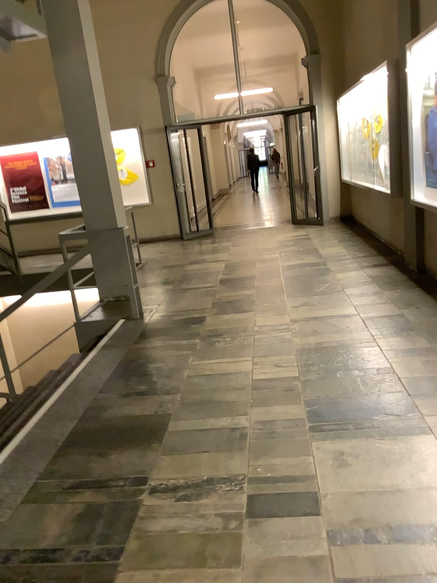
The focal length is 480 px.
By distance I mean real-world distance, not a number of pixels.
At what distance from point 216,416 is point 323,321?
1.60 meters

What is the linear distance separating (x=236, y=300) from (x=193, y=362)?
142cm

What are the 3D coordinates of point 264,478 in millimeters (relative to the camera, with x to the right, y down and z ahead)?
(200, 845, 2156)

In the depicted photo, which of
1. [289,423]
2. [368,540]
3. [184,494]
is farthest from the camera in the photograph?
[289,423]

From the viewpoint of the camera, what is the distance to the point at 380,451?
224 cm

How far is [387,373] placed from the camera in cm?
297

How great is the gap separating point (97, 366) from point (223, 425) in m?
1.45

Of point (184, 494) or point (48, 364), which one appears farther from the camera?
point (48, 364)

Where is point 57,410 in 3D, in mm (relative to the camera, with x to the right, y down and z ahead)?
(-1035, 765, 3061)

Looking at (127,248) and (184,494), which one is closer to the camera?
(184,494)

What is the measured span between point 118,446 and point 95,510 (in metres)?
0.49

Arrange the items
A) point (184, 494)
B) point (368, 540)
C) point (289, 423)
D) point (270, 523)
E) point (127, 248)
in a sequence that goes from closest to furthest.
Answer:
point (368, 540)
point (270, 523)
point (184, 494)
point (289, 423)
point (127, 248)

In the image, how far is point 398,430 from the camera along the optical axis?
2.38m

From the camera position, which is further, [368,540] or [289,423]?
[289,423]

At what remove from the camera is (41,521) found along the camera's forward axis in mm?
2045

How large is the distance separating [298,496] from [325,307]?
8.17ft

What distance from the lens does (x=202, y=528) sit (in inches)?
75.0

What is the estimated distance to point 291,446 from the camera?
2.36m

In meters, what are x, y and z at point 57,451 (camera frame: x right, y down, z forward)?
(-0.87, 0.86, 2.57)

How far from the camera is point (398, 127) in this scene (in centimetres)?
484

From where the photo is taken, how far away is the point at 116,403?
3061 millimetres

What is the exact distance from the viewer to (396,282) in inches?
190

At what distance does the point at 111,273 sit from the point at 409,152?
3.16 metres
